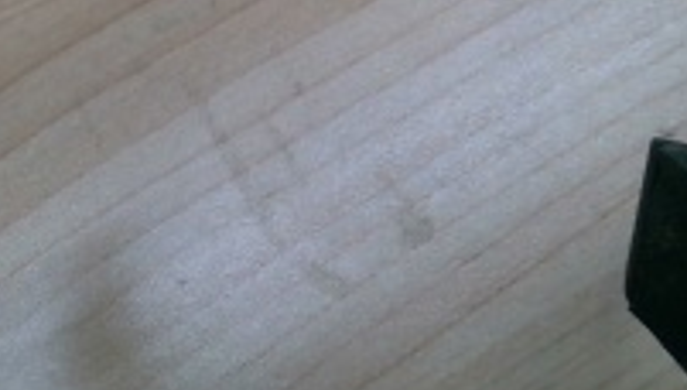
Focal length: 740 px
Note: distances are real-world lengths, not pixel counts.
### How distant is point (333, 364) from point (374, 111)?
Just about 42 mm.

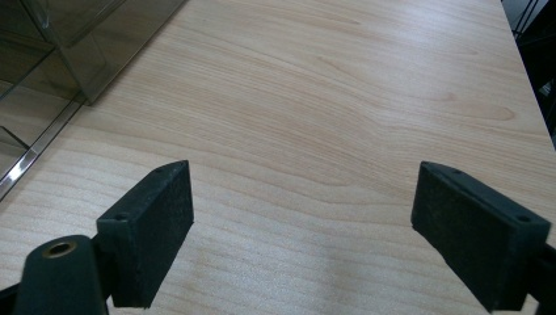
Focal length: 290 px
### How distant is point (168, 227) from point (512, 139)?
Just about 209 mm.

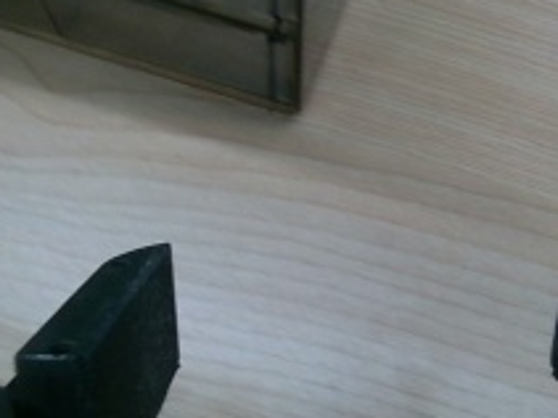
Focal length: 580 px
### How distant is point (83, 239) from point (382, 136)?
Just about 94 mm.

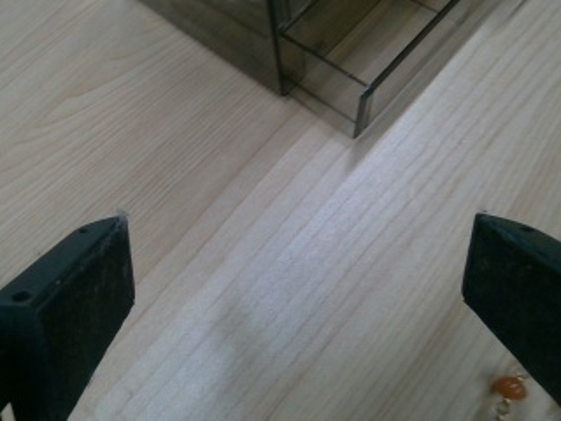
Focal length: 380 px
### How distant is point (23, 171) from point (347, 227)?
Just about 159 mm.

